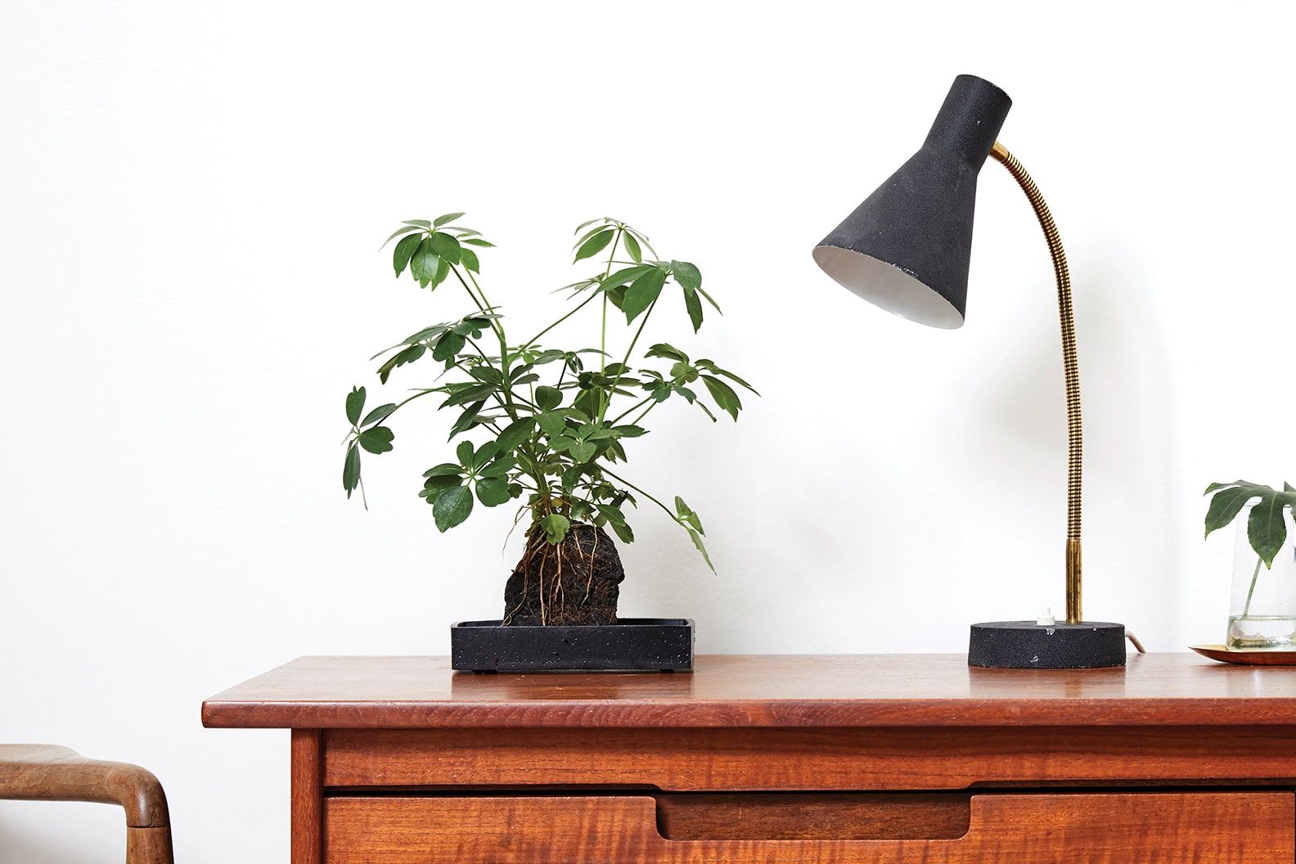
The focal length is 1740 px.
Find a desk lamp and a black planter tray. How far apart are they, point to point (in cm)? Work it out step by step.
Desk lamp: at (933, 293), depth ≈ 128.9 cm
Black planter tray: at (574, 646), depth ≈ 121.1 cm
Offset across the image ≈ 36.4 cm
Depth offset = 128.9 − 121.1 = 7.8 cm
Total distance = √(offset across the image² + depth offset²) = √(36.4² + 7.8²) = 37.2 cm
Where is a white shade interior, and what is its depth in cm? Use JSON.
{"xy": [888, 286], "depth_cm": 129.9}
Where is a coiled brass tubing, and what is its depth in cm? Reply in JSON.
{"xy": [1068, 371], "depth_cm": 131.2}
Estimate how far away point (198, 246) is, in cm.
148.8
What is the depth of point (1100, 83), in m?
1.47
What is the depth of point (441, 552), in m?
1.47
